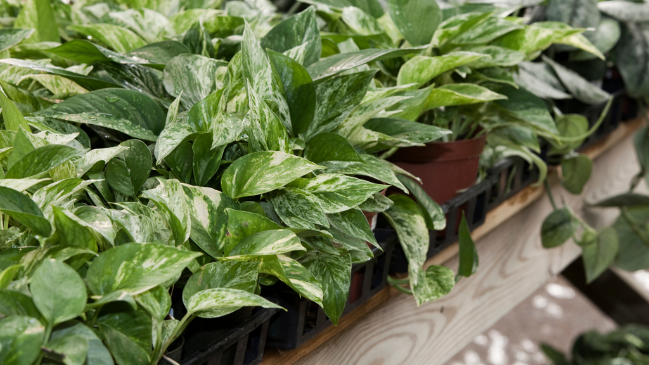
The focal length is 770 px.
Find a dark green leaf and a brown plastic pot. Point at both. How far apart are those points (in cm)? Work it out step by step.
Dark green leaf: at (112, 111), depth ≈ 82.7 cm
Brown plastic pot: at (442, 165), depth ≈ 110.5 cm
Difference across the image ≈ 40.1 cm
Depth difference = 110.5 − 82.7 = 27.8 cm
Distance = √(difference across the image² + depth difference²) = √(40.1² + 27.8²) = 48.8 cm
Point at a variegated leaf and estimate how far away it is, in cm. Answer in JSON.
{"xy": [355, 60], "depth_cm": 86.4}
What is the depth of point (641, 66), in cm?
153.8
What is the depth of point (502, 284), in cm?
135.4
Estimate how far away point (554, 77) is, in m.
1.384
